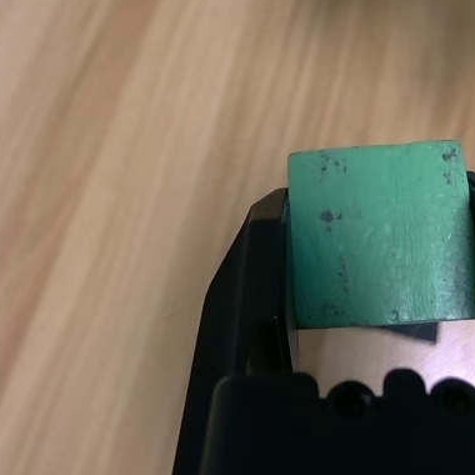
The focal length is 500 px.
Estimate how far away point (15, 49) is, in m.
0.276
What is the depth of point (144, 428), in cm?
21.0
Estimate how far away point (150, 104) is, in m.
0.262
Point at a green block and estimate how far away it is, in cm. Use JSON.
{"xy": [381, 238], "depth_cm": 11.4}
